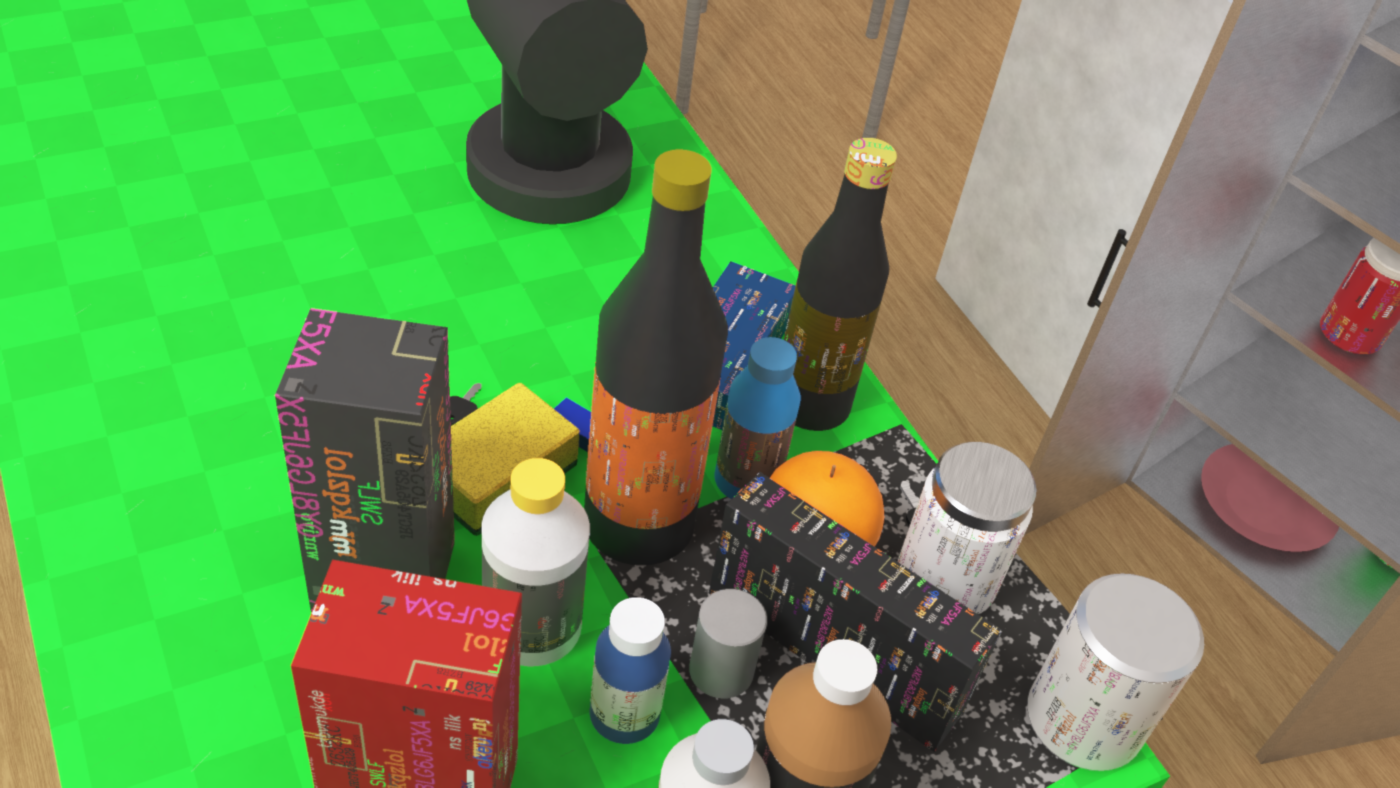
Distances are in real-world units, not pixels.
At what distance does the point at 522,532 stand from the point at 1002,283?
1.690 meters

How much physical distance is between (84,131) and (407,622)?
0.698 meters

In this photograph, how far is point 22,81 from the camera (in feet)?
3.946

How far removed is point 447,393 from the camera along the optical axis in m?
0.807

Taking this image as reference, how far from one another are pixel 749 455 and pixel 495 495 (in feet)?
0.557

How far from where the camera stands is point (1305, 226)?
196.6cm

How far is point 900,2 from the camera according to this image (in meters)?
2.564

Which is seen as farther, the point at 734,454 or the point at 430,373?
the point at 734,454

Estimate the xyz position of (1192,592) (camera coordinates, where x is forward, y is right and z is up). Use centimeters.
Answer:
(210.2, 74.1, -29.9)

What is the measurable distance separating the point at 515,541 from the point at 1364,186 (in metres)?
1.417

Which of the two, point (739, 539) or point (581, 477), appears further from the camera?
point (581, 477)

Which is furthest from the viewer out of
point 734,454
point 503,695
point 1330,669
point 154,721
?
point 1330,669

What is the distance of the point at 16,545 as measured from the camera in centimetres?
88.5

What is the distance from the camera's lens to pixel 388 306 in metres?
1.065

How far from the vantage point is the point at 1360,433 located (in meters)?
2.063

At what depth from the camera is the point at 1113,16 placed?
1.944 meters

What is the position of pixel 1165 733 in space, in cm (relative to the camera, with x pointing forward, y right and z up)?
(192.9, 64.2, -46.9)
